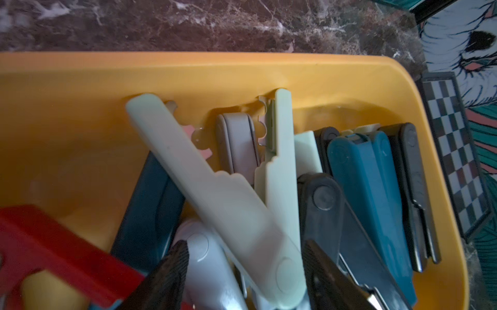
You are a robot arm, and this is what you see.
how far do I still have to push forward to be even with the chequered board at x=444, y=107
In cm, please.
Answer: 23
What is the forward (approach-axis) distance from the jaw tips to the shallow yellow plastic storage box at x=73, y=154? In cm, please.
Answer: 4
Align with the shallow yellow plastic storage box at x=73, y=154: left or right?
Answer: left
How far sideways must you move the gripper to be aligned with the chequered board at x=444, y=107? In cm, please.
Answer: right: 33
